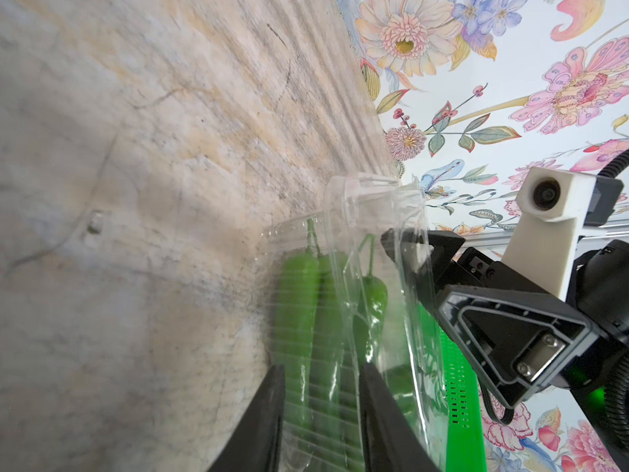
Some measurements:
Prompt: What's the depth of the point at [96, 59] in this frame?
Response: 82 millimetres

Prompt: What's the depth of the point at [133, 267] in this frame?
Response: 86 millimetres

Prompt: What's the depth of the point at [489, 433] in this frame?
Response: 658 millimetres

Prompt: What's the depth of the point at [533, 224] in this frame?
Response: 174 millimetres

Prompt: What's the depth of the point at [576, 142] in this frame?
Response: 451 millimetres

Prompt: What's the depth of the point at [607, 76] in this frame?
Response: 344 millimetres

